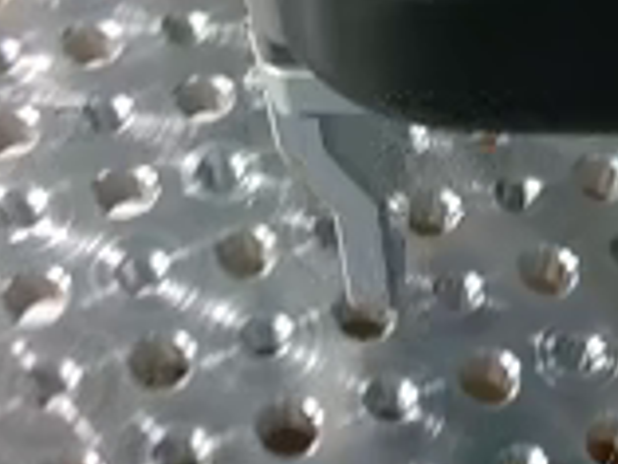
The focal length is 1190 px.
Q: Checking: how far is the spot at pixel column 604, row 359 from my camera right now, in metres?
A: 0.169
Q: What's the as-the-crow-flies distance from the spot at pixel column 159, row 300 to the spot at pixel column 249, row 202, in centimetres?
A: 2.0
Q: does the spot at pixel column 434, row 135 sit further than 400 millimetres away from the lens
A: No.
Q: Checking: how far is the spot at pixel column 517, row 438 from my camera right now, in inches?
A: 6.4
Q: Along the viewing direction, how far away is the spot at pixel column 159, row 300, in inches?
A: 6.9
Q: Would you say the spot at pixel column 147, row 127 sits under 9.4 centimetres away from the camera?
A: No.
